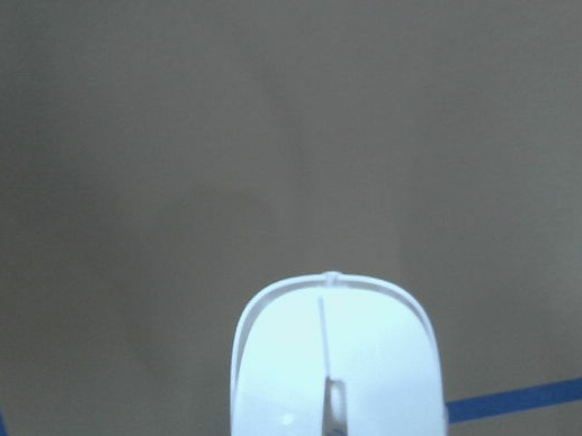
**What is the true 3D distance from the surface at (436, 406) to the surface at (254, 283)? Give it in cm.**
Around 9.8 cm.

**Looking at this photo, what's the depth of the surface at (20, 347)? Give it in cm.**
24.1 cm.

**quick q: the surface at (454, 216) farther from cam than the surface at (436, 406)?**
Yep.

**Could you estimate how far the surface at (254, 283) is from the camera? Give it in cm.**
I'd say 23.1 cm.

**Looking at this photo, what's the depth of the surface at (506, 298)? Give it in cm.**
22.8 cm, roughly.

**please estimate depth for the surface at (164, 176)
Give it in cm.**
The surface at (164, 176) sits about 22.4 cm away.

